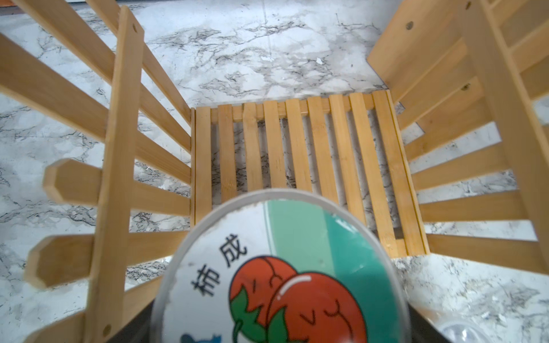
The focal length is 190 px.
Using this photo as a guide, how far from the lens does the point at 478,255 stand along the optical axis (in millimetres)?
175

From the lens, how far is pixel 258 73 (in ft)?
0.989

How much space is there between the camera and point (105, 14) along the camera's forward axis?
131 mm

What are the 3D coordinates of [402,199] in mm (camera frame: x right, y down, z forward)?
(157, 30, 242)

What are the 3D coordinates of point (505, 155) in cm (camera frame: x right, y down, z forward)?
(17.8, -1.4, 14.9)

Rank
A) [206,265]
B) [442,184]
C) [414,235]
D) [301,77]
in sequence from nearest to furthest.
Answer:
1. [206,265]
2. [442,184]
3. [414,235]
4. [301,77]

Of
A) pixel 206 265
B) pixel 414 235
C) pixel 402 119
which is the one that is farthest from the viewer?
pixel 402 119

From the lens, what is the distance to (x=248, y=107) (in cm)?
26.9

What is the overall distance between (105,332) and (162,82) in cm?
19.2

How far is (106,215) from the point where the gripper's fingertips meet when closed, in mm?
104

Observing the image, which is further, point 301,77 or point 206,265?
point 301,77

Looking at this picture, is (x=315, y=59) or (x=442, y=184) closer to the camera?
(x=442, y=184)

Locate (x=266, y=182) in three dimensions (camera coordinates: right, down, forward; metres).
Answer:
(-0.014, 0.010, 0.257)

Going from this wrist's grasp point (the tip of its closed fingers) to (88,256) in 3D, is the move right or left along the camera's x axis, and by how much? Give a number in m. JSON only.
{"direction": "left", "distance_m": 0.101}

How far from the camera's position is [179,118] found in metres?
0.281

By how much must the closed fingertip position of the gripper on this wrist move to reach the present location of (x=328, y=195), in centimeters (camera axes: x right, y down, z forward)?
(6.6, -2.6, 15.0)

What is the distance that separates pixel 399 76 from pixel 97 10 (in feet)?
1.038

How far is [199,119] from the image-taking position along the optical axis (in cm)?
26.4

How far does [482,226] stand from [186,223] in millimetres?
397

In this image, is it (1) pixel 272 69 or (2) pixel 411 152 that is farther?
(1) pixel 272 69

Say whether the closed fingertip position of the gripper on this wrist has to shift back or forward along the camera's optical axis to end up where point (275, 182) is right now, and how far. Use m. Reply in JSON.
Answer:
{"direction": "forward", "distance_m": 0.151}

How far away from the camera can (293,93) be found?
296 mm

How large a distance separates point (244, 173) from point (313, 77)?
0.180 meters

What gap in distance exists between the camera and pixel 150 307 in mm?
60

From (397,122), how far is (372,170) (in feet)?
0.253

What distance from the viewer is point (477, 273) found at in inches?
9.73

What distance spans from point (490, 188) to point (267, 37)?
0.394 metres
